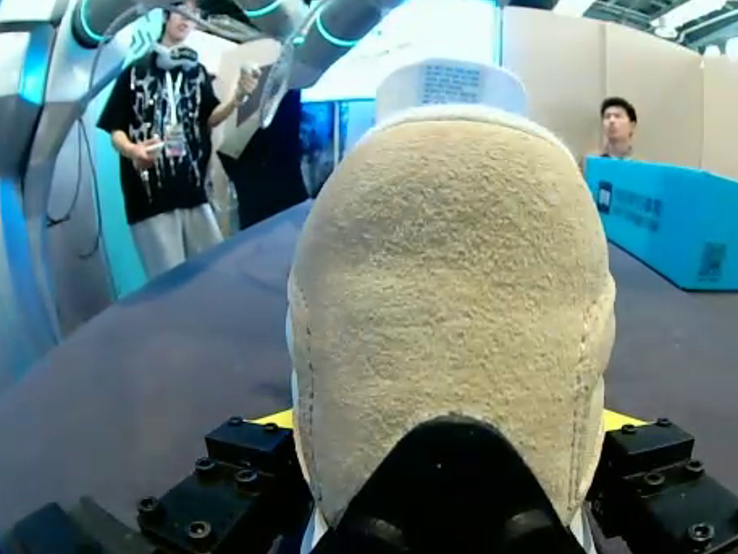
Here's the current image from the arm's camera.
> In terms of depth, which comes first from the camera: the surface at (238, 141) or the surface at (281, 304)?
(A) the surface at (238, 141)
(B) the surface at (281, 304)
(B)
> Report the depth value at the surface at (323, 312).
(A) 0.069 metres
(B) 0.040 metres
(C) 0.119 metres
(A)
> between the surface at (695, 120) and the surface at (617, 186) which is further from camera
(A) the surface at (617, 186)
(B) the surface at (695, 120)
(B)
